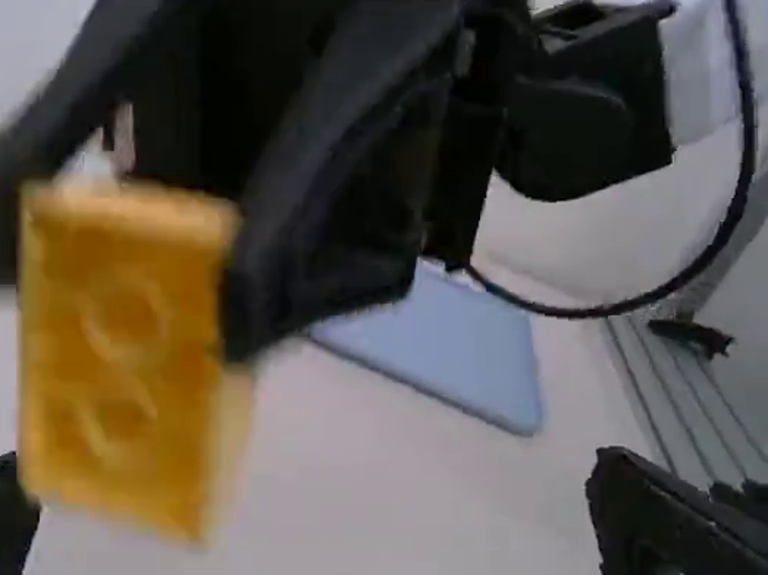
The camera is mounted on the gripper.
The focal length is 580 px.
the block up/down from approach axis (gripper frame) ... Up by 3.1cm
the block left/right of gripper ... Left
